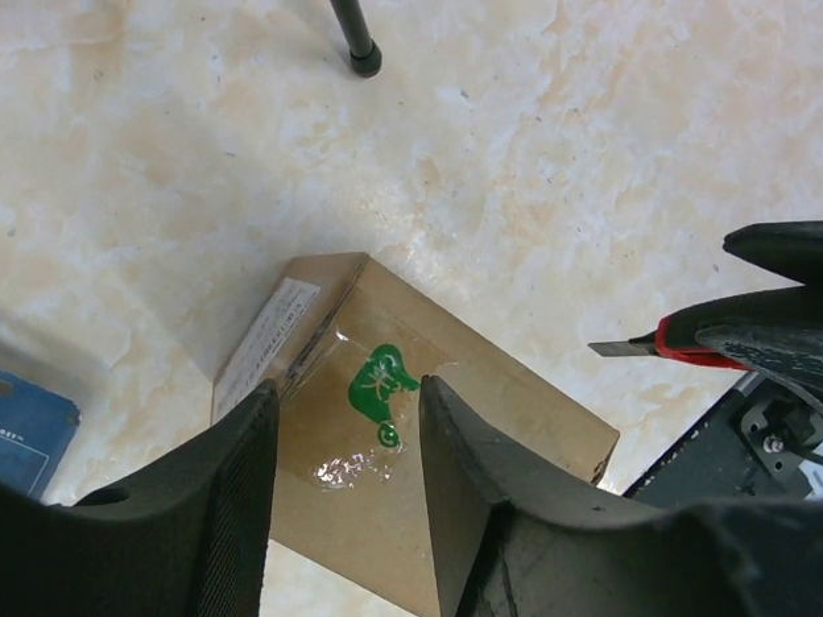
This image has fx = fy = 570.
Q: The box located at <348, 335>: how far in front of the fingers, along the direction the hand points in cm? Format: JSON
A: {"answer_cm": 2.9}
